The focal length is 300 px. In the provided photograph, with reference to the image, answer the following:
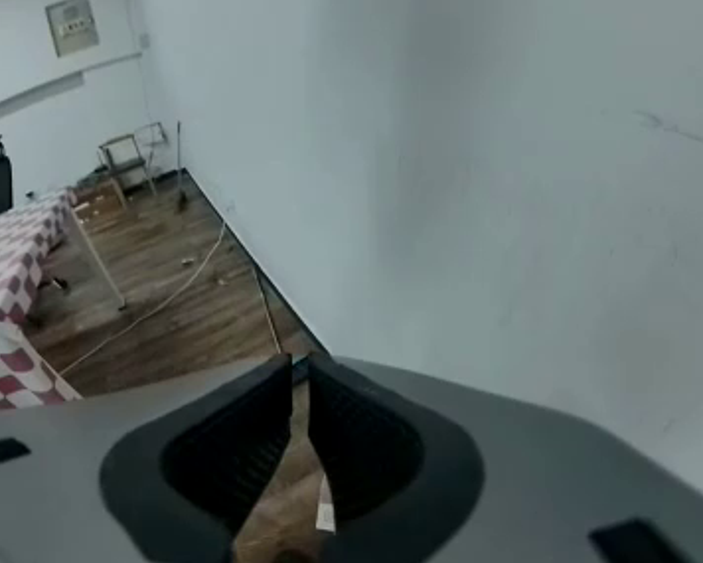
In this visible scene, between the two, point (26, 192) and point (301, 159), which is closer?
point (301, 159)

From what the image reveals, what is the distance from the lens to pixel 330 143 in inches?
20.10

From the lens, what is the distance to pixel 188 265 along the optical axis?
167.6 cm

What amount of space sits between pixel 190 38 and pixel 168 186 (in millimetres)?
2201

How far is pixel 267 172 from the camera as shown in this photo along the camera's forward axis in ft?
2.75

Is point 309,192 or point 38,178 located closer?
point 309,192

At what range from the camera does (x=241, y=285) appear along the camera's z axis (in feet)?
5.04

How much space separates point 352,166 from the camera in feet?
1.62

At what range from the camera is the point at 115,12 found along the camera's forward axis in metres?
1.54

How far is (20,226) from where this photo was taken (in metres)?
0.69

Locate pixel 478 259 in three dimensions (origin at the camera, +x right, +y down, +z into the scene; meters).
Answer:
(0.165, -0.024, 0.385)

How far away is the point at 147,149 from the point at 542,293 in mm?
3531

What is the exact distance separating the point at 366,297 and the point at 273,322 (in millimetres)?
763

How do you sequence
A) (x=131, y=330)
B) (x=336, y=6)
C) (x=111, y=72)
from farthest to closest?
(x=111, y=72) → (x=131, y=330) → (x=336, y=6)

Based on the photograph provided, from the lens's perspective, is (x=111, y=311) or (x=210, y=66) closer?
(x=210, y=66)

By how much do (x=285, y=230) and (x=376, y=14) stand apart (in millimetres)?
723

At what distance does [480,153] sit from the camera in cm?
30.3

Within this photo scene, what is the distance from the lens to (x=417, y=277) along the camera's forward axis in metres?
0.51

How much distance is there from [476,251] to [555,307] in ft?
0.38

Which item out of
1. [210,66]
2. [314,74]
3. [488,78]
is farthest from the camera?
[210,66]

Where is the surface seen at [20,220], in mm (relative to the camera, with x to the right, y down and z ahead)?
(-1281, -161, 731)

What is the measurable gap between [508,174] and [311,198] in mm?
482

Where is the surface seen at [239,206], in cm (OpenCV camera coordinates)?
(-53.4, -35.0, 133.2)
